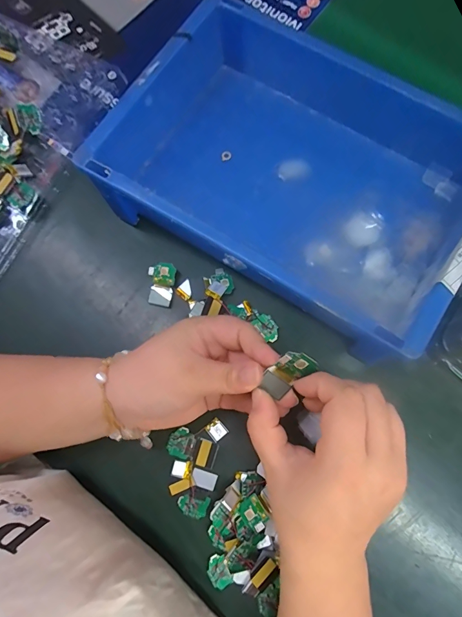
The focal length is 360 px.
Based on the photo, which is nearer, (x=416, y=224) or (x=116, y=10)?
(x=416, y=224)

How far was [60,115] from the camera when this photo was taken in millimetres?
401

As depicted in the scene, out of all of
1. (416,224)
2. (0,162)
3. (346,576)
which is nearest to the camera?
(346,576)

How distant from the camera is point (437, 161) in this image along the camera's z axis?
1.133 ft

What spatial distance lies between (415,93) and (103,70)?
0.299 metres

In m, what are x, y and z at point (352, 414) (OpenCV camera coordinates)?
(0.067, 0.058, 0.186)

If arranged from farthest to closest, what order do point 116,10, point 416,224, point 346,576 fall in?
point 116,10, point 416,224, point 346,576

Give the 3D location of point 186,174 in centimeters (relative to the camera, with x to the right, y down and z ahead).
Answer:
(-4.0, -12.3, 35.9)

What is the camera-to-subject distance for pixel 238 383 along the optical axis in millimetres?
223

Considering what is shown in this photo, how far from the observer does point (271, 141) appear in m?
0.371

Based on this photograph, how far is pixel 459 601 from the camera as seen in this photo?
249 millimetres

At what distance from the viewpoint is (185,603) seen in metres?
0.229

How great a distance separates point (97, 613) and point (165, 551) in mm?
108

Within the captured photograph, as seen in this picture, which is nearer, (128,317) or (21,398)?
(21,398)

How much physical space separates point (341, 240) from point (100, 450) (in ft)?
0.902

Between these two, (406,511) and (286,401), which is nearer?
(286,401)

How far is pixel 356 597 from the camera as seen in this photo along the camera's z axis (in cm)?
19.8

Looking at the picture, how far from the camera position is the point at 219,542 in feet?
0.885

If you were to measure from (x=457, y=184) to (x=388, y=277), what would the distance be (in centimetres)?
12.1

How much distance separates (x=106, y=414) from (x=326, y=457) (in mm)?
154

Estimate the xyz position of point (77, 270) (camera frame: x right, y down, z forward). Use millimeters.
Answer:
(-145, -34, 360)

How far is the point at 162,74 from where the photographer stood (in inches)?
13.48

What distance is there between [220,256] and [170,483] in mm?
205
